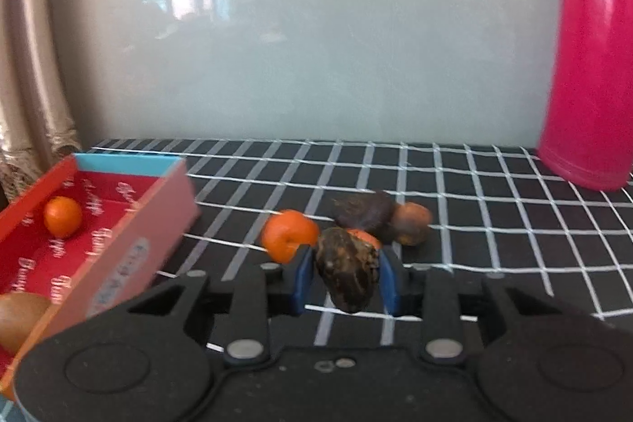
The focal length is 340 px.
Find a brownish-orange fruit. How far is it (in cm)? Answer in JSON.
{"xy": [411, 223], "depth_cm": 24.0}
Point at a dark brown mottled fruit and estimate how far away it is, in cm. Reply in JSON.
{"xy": [348, 273], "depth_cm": 11.7}
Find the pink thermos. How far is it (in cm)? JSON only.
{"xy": [613, 46], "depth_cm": 23.7}
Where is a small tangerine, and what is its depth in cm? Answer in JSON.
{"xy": [62, 216], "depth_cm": 23.3}
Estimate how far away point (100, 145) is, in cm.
44.5
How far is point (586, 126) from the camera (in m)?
0.288
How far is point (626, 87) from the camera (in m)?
0.246
